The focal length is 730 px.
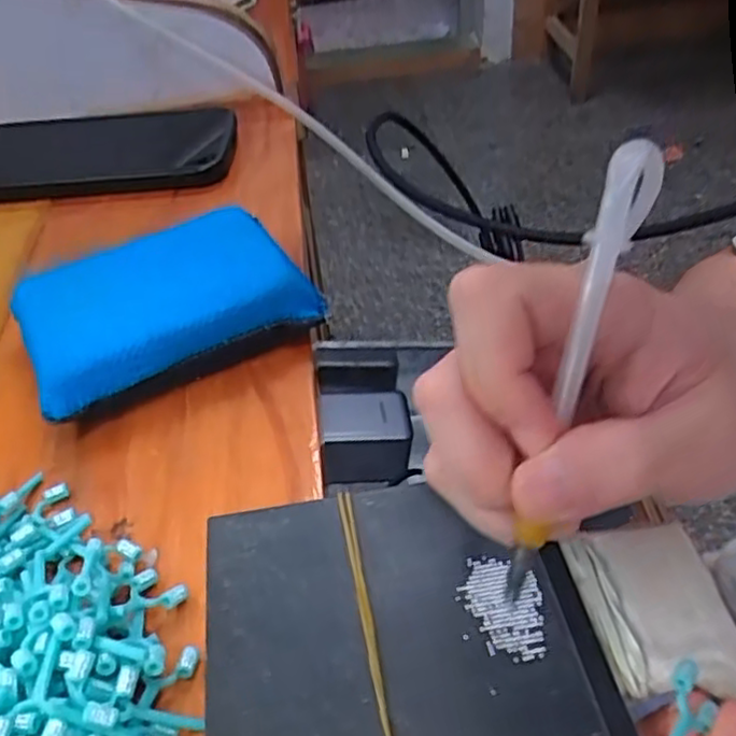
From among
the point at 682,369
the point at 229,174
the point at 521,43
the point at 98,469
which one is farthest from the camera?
the point at 521,43

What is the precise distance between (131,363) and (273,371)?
5.6 centimetres

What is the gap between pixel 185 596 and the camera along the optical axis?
224 millimetres

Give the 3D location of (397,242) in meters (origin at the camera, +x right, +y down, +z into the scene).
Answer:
(0.073, -0.310, 1.814)

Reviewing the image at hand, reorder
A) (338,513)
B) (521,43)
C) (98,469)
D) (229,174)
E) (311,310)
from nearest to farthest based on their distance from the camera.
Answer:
(338,513) → (98,469) → (311,310) → (229,174) → (521,43)

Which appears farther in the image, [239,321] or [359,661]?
[239,321]

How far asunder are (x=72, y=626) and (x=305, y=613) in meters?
0.06

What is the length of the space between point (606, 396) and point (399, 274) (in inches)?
62.03

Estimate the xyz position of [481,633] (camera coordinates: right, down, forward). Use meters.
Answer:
(0.032, 0.075, 0.208)

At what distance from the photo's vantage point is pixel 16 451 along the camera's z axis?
0.917 ft

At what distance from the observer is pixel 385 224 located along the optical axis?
1.85 metres

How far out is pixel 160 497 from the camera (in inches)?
9.98

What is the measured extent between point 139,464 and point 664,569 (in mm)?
179

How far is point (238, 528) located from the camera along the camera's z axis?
0.24 m

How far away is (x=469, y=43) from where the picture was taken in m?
2.52

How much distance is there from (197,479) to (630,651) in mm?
148

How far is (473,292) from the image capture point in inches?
7.00

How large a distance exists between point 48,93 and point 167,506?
37.5 centimetres

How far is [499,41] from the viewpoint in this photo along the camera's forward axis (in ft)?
7.95

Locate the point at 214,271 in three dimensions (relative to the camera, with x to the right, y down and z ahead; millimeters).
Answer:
(-62, -39, 298)

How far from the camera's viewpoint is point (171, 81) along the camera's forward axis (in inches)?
18.32

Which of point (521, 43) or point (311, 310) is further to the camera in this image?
point (521, 43)

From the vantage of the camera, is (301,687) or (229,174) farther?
(229,174)
